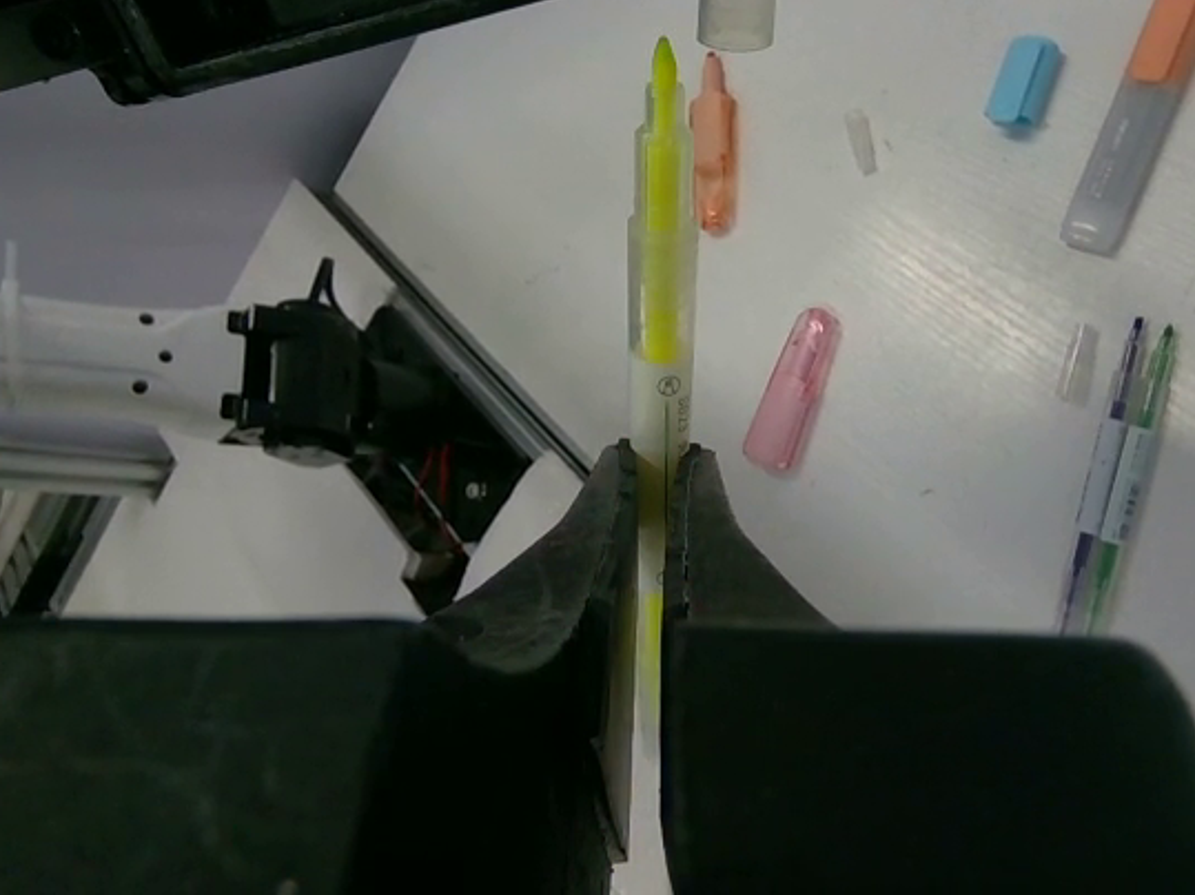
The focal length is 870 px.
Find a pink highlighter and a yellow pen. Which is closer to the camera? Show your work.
Pink highlighter: at (781, 419), depth: about 44.0 cm
Yellow pen: at (664, 231), depth: about 12.2 cm
Comparison: 12.2 < 44.0
Closer to the camera: yellow pen
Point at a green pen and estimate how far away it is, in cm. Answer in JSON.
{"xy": [1142, 441], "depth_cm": 35.4}
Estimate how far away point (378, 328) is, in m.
0.64
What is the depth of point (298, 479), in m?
0.67
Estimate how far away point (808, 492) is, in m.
0.43
